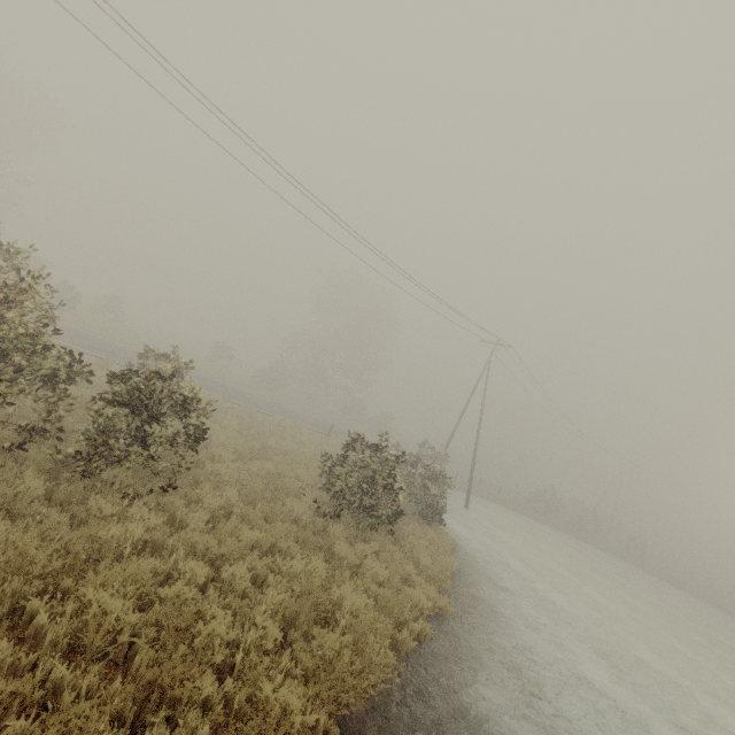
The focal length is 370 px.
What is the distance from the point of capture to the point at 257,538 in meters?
7.29

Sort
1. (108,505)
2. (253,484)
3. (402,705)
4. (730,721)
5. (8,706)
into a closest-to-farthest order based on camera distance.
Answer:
(8,706), (402,705), (108,505), (253,484), (730,721)

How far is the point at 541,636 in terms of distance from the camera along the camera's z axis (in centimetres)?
1012

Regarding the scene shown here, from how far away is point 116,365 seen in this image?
1806 centimetres

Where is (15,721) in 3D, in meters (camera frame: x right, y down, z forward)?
(-2.78, 2.79, 2.90)

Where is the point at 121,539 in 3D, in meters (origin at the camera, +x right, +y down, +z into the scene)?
(-3.58, 2.49, 5.34)

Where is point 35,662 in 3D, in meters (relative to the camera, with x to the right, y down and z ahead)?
(-3.35, 2.97, 3.70)

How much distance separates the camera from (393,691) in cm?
552

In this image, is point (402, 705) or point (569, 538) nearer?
point (402, 705)

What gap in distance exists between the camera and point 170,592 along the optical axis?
480 cm

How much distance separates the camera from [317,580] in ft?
20.8

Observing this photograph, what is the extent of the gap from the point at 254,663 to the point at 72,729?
7.07ft

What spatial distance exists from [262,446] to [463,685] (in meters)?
11.3

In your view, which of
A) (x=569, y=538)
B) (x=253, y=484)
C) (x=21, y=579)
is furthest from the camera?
(x=569, y=538)

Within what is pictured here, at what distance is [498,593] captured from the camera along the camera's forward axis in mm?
11875

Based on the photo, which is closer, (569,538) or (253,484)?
(253,484)

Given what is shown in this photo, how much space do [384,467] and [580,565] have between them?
22947mm

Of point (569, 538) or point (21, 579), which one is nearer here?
point (21, 579)

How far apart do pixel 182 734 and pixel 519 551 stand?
67.6 ft

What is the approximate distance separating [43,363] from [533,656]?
12177 millimetres

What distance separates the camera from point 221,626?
14.6ft
